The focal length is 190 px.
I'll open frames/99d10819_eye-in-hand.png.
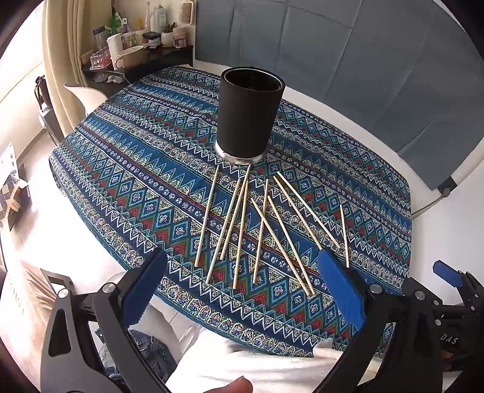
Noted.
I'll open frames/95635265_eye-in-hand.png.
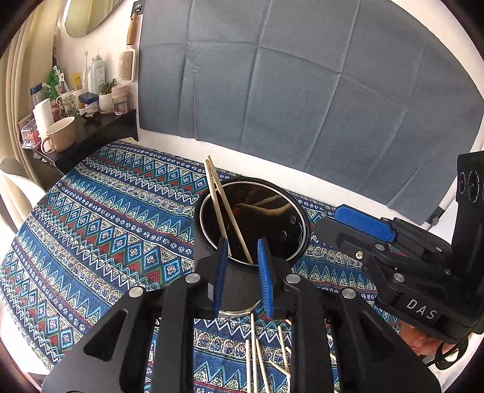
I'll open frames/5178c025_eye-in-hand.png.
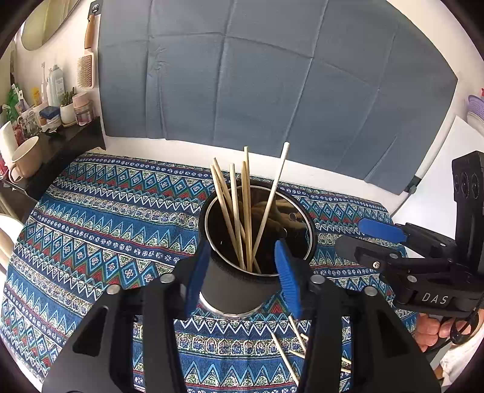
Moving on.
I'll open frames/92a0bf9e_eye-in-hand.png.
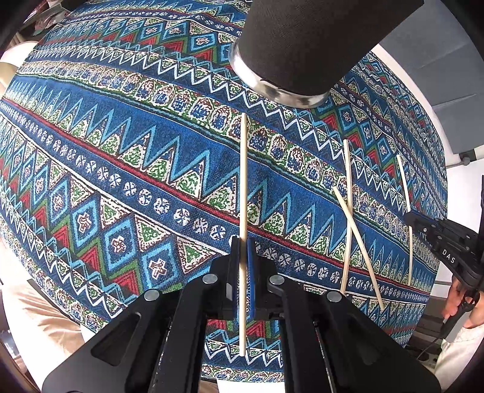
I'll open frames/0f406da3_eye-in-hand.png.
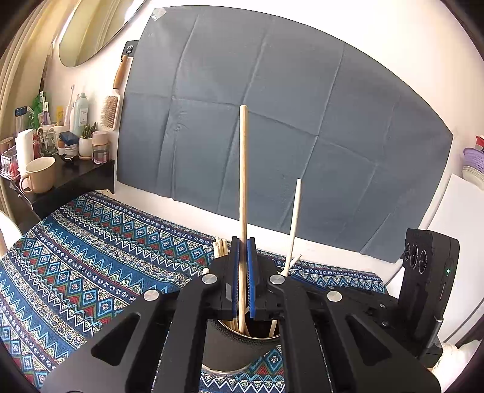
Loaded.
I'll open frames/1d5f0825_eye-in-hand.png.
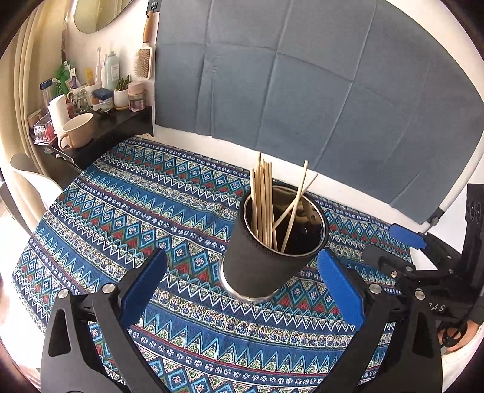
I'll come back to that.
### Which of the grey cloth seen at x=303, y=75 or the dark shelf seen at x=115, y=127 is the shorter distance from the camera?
The grey cloth

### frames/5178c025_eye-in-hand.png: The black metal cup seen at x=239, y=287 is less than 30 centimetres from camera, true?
Yes

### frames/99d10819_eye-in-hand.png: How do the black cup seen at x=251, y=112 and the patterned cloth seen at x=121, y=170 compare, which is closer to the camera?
The black cup

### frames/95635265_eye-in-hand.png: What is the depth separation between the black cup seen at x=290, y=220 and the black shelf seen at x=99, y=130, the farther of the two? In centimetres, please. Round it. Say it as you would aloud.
Twenty-two centimetres

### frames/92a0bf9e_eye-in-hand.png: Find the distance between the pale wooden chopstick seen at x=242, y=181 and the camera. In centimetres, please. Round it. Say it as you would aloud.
Thirteen centimetres

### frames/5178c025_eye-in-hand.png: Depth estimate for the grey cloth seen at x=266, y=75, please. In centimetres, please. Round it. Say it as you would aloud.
Thirty-seven centimetres

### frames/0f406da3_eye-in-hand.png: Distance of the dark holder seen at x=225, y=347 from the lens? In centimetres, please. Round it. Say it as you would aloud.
Thirteen centimetres

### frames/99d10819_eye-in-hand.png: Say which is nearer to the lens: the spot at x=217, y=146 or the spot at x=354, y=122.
The spot at x=217, y=146

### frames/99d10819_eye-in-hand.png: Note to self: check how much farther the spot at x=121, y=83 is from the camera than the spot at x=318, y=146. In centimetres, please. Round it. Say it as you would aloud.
Sixteen centimetres

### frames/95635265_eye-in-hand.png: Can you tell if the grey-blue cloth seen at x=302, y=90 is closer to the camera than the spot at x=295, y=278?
No

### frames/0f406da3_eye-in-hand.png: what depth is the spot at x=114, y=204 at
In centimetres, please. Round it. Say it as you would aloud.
Forty-three centimetres

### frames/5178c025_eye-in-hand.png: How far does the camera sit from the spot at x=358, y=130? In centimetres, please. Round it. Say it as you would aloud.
Forty-four centimetres

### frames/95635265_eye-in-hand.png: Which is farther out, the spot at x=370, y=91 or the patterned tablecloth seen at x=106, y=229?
The spot at x=370, y=91

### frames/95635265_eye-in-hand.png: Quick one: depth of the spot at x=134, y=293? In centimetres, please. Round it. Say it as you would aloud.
Six centimetres

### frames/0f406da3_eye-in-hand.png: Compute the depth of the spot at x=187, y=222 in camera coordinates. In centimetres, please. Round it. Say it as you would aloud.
Fifty-seven centimetres

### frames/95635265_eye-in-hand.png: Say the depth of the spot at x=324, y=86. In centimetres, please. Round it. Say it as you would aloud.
Thirty-six centimetres

